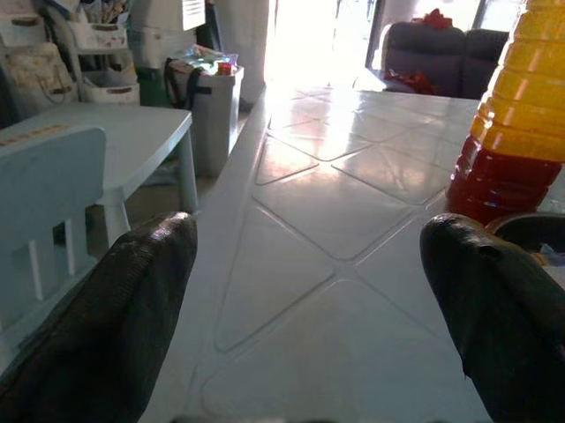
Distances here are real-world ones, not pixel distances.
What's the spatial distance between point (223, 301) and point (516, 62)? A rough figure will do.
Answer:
Approximately 25 centimetres.
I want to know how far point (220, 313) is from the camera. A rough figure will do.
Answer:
Approximately 18 centimetres.
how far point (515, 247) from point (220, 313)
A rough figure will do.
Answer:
Approximately 14 centimetres.
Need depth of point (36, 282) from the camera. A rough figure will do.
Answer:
Approximately 72 centimetres.
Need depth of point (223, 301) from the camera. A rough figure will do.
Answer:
Approximately 19 centimetres.
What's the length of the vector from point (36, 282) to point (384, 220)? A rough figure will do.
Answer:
Approximately 74 centimetres.
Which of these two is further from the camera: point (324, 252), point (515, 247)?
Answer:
Point (324, 252).
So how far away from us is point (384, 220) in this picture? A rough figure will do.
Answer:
Approximately 29 centimetres.
